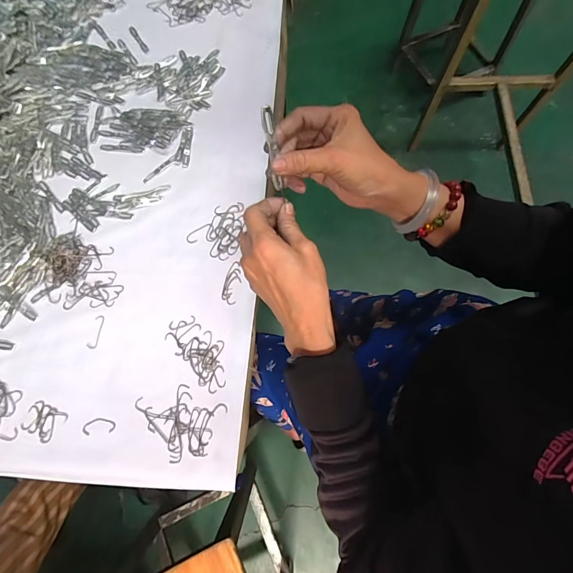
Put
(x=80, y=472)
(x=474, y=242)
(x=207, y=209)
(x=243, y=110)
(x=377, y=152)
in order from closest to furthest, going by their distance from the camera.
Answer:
1. (x=377, y=152)
2. (x=474, y=242)
3. (x=80, y=472)
4. (x=207, y=209)
5. (x=243, y=110)

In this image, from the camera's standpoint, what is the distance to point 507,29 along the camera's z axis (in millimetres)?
1411

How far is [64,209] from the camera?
1.653ft

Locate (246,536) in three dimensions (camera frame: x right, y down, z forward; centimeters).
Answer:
(-12.0, 74.2, 103.7)

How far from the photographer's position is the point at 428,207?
331mm

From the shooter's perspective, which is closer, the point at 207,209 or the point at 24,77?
the point at 207,209

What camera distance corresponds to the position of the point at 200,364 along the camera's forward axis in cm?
44.0

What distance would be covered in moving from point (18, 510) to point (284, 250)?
783 mm

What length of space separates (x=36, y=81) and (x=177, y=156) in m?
0.277

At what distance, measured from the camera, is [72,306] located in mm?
464

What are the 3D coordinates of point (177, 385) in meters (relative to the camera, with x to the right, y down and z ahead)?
(-0.135, 0.123, 0.434)

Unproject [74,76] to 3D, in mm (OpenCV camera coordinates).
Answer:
(-345, -342, 569)

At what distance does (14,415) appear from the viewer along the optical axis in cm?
42.6

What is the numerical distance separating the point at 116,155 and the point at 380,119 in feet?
4.309

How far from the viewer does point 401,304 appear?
634 mm

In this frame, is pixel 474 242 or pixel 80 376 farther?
pixel 80 376

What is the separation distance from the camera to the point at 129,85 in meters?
0.567

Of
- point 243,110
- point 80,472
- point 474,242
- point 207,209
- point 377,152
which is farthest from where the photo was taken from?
point 243,110

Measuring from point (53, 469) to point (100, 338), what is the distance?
157 millimetres

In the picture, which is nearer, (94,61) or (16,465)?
(16,465)

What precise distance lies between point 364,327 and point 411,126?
1.192 metres

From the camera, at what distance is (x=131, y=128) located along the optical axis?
54.0 cm

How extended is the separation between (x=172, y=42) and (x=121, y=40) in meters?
0.089
